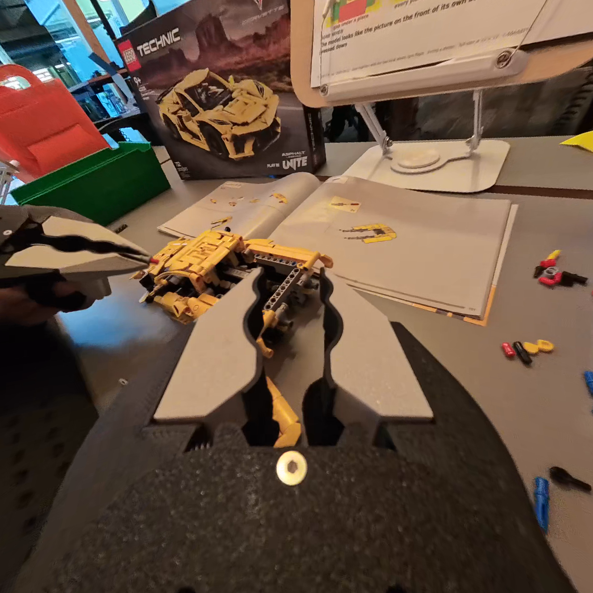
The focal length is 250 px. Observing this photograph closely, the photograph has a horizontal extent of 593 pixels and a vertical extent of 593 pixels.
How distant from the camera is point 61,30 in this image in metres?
4.12

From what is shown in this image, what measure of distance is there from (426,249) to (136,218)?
1.912ft

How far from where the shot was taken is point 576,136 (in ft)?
1.16

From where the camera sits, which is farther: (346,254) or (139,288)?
(139,288)

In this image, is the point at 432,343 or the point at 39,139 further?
the point at 39,139

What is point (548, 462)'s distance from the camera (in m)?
0.14

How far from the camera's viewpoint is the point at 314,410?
191 mm

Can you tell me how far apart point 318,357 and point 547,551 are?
181 millimetres

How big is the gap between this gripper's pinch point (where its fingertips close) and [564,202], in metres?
0.34

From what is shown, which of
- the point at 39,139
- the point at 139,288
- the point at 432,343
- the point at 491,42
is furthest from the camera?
the point at 39,139

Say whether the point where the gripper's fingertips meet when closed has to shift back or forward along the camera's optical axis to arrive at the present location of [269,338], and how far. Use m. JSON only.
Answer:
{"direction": "forward", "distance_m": 0.085}

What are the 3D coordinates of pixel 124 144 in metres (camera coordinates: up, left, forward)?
(0.406, 0.460, 0.664)

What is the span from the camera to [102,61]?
2621mm

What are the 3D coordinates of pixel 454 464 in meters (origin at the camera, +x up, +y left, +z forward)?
(-0.036, -0.034, 0.053)

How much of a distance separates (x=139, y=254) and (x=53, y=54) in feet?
23.04

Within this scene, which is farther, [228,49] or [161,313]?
[228,49]

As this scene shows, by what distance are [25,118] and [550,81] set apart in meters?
3.73

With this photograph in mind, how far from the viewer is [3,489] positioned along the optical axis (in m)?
0.18

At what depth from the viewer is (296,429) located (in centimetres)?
17.8

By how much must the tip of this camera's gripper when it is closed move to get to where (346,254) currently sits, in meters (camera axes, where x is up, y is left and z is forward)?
(0.036, -0.061, 0.148)

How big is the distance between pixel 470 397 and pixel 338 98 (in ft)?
1.28

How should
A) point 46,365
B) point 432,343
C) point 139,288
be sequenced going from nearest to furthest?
point 432,343, point 46,365, point 139,288

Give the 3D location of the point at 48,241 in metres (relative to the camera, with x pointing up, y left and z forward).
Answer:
(0.051, 0.229, 0.230)

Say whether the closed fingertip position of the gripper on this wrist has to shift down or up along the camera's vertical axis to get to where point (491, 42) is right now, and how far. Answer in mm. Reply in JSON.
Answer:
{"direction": "up", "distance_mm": 220}

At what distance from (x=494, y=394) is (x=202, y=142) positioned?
645 mm

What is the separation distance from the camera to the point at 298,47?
343 millimetres

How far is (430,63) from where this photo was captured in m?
0.26
